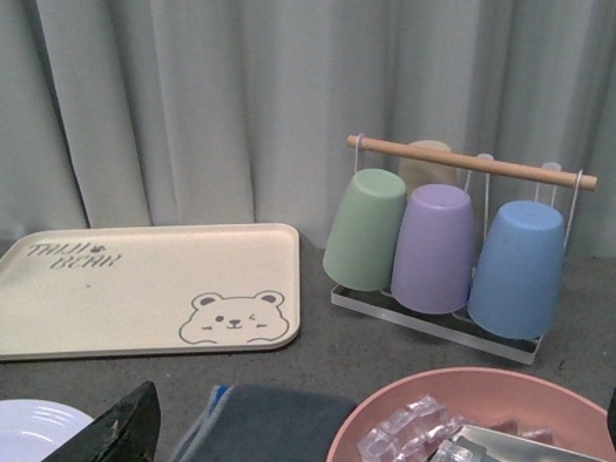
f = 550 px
Can you tell me whether the point at (432,48) or the pink ice bowl at (359,448) is closer to the camera?
The pink ice bowl at (359,448)

Tell which is farther away: the point at (468,241) or the point at (380,92).
The point at (380,92)

Calculate the distance from the point at (198,396) to the point at (98,345).
13.6 centimeters

